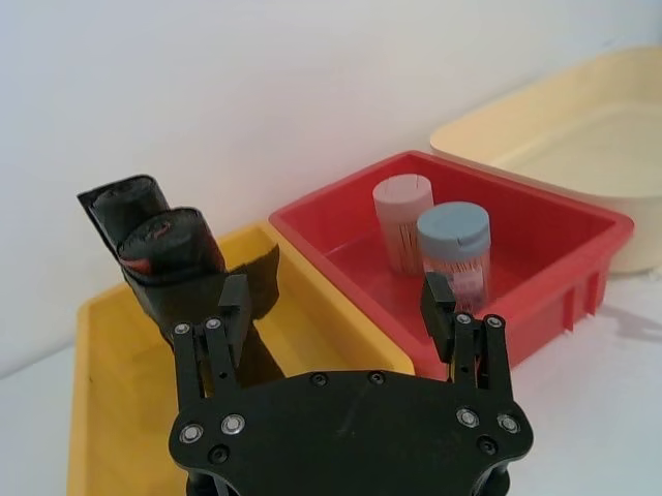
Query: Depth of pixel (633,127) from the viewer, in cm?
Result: approx. 50.2 cm
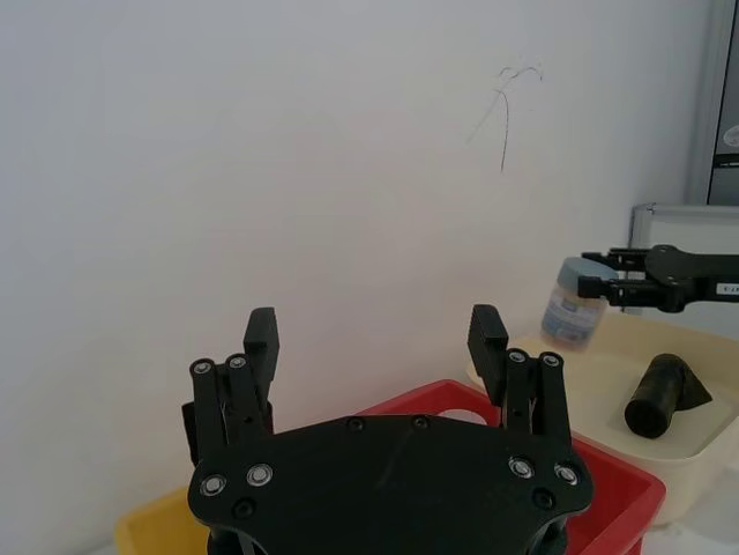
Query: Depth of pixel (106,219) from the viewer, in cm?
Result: approx. 37.1 cm
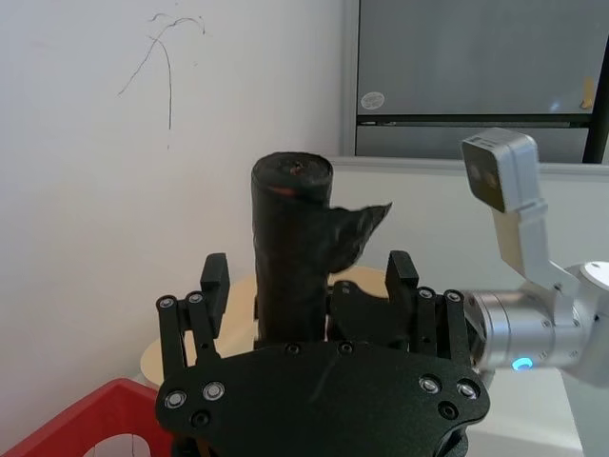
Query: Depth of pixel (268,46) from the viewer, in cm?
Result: approx. 69.6 cm
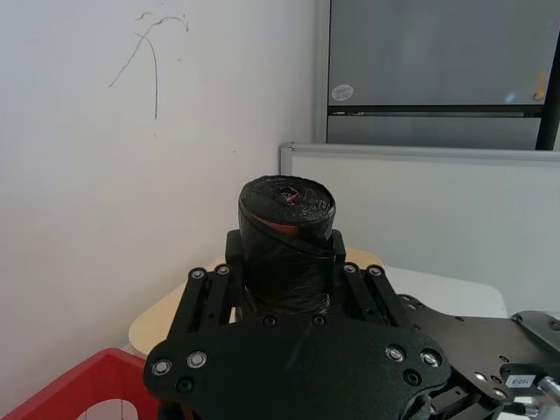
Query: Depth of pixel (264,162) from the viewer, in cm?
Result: approx. 83.0 cm
